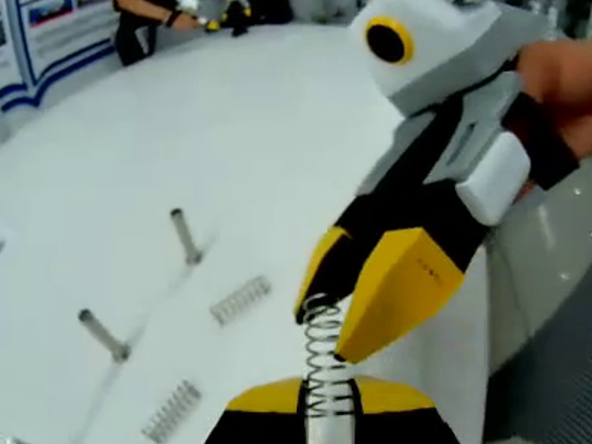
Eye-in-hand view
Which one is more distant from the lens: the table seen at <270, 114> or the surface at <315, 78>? the surface at <315, 78>
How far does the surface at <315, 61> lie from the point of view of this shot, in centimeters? 82.0 cm
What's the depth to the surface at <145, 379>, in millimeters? 205 mm
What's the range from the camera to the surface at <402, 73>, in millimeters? 143 mm
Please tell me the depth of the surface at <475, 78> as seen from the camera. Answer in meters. 0.117 m
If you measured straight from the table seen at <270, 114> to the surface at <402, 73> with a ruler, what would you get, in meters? 0.419 m
